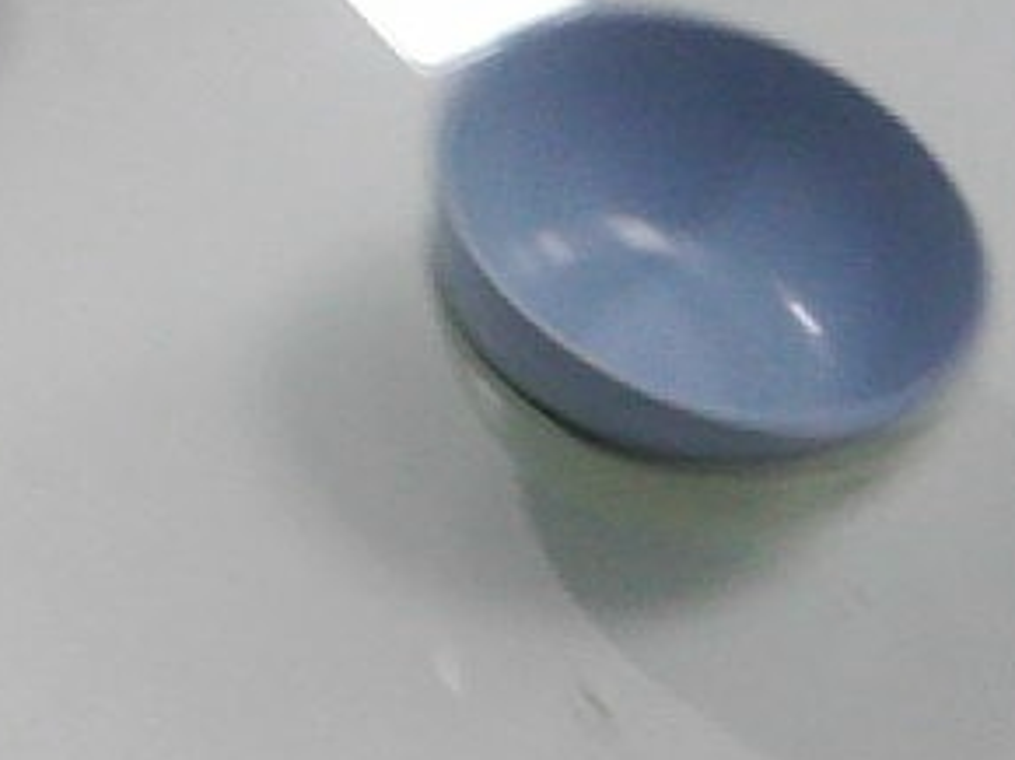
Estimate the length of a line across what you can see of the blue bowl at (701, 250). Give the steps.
Real size ≈ 12.9 cm
Edge pixels: (439, 179), (979, 314)
Size in the image = √((979 - 439)² + (314 - 179)²) = 557 px
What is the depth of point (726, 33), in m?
0.44
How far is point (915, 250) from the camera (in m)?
0.43
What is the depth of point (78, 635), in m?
0.43
